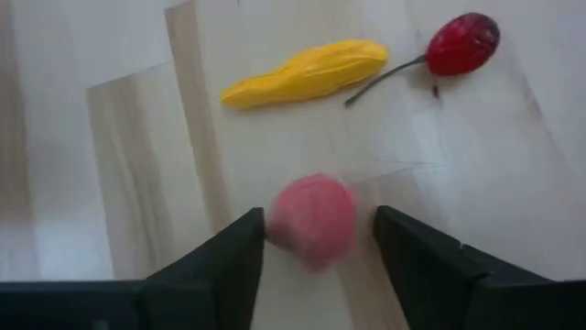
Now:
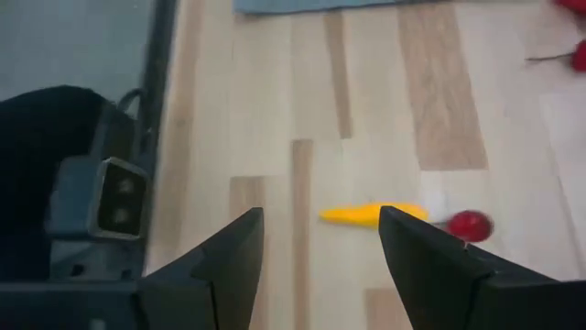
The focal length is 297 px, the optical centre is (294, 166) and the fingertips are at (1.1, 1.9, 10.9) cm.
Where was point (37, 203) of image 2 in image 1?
out of view
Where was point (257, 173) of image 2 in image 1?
[123, 74]
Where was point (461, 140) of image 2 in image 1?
out of view
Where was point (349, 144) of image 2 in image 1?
out of view
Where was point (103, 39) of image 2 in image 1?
out of view
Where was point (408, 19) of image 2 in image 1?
out of view
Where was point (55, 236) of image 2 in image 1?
out of view
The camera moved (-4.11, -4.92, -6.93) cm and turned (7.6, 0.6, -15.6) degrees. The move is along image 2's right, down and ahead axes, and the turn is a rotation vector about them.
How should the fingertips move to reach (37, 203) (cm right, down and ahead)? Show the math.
In image 1: out of view, so can't triangulate
Depth by eye ≈ 21.0 cm
Right of the camera ≈ -18.4 cm
Down from the camera ≈ 2.7 cm
Offset = (right, down, depth) - fingertips = (-18.4, 2.7, 21.0) - (1.1, 1.9, 10.9) = (-19.5, 0.8, 10.1) cm
Between the fingers? no
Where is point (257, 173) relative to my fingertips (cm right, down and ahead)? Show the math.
In image 1: (123, 74)
Lens distortion: small
Without the rotation = (123, 74) rotated by (-7.6, -0.6, 15.6) degrees = (151, 74)
Parallax in x = 151 - 257 = -106 px
Pixels from centre = 151 - 294 = -143 px
Depth = (focal length × move right - pixels from centre × move ahead) / parallax = (297 × (-4.11) - (-143) × (-6.93)) / (-106) = (-1220.67 - 990.99) / (-106) = -2211.66 / (-106) = 20.9 cm
Right of the camera = (x - centre x) × depth / focal length = (257 - 294) × 20.9 / 297 = -2.6 cm
Down from the camera = (y - centre y) × depth / focal length = (173 - 166) × 20.9 / 297 = 0.5 cm
Offset = (right, down, depth) - fingertips = (-2.6, 0.5, 20.9) - (1.1, 1.9, 10.9) = (-3.7, -1.4, 10.0) cm
Between the fingers? no
